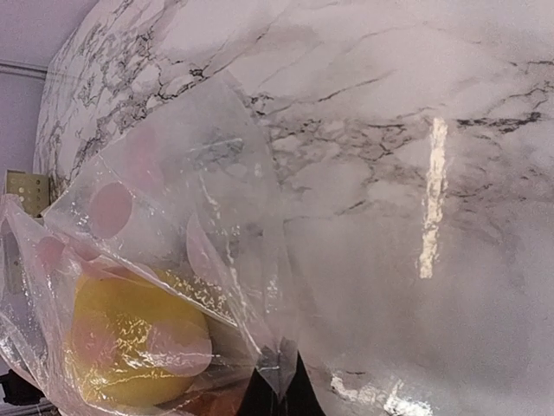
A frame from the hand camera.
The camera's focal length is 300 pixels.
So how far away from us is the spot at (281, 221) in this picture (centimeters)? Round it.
13 cm

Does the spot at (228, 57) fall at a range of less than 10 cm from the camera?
No

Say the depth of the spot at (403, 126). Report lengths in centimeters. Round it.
10 cm

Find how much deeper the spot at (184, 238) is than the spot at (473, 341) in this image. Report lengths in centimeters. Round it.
6 cm

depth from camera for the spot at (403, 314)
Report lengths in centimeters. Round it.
9 cm

